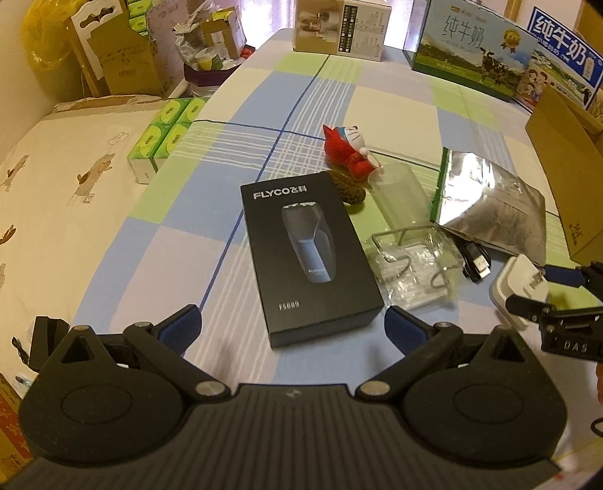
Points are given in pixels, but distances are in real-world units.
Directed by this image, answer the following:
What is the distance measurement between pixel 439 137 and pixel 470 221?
0.199 m

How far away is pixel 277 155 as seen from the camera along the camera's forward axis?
1.043 feet

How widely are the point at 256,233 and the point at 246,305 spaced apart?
0.062 metres

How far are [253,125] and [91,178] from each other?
25.08 inches

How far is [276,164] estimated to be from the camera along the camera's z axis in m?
0.311

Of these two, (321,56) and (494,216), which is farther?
(321,56)

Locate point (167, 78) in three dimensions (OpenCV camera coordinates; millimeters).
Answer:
(-508, -651, 911)

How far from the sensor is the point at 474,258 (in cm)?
23.0

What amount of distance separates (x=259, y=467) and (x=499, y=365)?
0.067m

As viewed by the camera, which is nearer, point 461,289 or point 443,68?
point 461,289

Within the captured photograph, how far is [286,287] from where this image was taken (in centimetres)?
18.3

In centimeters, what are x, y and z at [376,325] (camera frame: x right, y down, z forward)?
(6.8, 7.0, 21.7)

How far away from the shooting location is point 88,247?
552 mm

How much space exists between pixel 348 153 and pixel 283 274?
6.27 inches

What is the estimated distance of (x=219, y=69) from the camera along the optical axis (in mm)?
887

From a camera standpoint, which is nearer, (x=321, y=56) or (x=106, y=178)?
(x=321, y=56)

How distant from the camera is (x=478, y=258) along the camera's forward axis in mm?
228

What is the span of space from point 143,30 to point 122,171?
1.870ft

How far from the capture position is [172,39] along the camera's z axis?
84.9cm

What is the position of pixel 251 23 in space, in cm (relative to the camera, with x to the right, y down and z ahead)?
(-23.7, -120.7, 121.2)

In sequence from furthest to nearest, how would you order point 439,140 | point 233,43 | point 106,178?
point 233,43
point 106,178
point 439,140

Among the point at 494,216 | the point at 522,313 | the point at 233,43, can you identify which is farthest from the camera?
the point at 233,43

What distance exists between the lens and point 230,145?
327 mm
